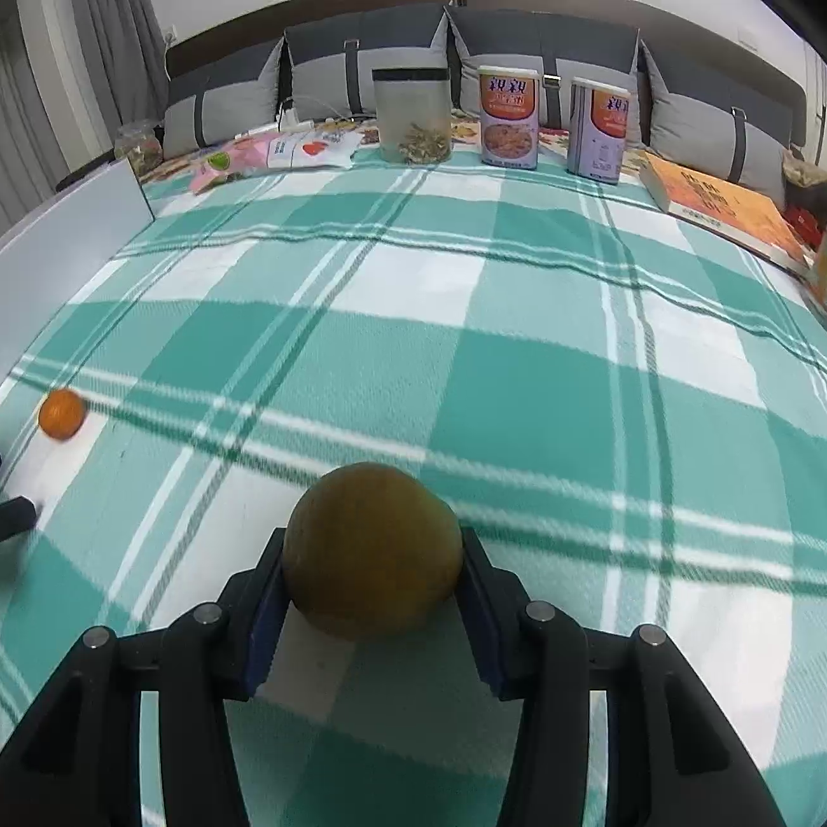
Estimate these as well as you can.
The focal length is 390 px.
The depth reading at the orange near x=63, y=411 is 0.171 m.
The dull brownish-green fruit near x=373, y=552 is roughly 0.044 m across.
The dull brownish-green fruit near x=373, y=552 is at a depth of 0.086 m.
